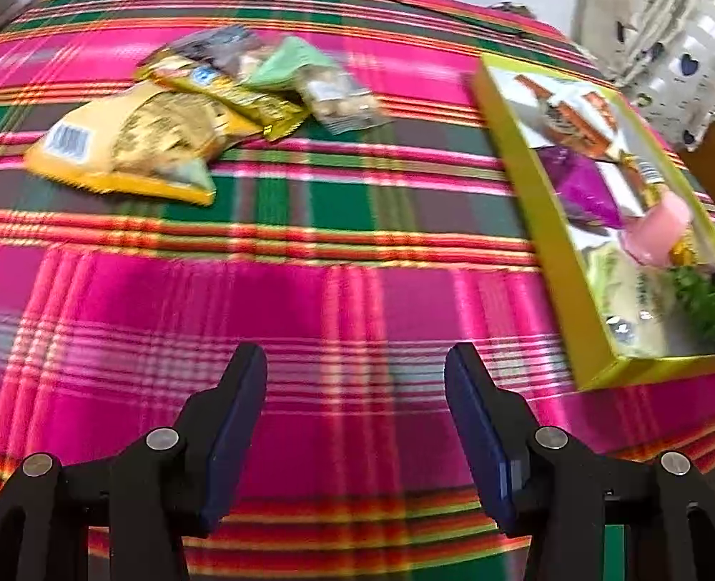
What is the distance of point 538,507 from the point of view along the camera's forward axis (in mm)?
68

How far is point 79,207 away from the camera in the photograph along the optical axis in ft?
0.649

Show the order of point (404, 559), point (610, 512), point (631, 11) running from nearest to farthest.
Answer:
point (610, 512) < point (404, 559) < point (631, 11)

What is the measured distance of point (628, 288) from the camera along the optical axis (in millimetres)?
198

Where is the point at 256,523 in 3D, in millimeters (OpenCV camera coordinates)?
(-35, 83, 136)

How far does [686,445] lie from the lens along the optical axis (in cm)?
17.5

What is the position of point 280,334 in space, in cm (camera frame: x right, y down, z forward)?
(-3.2, 1.9, 18.1)

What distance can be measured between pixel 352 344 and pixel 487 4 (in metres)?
0.762

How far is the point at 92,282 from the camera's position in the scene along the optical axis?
17.6 cm

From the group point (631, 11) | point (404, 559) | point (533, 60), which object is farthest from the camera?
point (631, 11)

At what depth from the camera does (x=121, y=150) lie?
6.52 inches

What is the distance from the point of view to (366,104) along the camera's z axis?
26.6 centimetres

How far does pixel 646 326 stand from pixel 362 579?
0.173m

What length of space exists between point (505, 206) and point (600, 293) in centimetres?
8.3

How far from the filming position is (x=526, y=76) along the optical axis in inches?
11.23

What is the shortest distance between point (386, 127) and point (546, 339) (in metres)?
0.172

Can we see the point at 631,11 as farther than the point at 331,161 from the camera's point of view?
Yes

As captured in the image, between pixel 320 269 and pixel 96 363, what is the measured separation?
0.358 feet

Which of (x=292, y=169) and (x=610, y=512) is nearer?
(x=610, y=512)

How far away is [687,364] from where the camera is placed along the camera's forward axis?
0.170 metres

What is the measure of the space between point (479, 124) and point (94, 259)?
27.3 cm

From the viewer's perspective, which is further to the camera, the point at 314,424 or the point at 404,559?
the point at 314,424

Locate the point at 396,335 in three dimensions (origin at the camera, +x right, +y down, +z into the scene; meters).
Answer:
(0.017, 0.020, 0.190)
